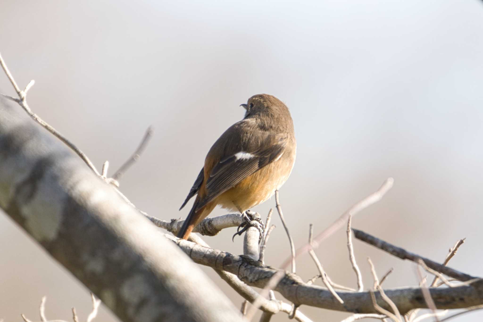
how wide is the brown bird at (x=244, y=162), more than 3 centimetres? -> yes
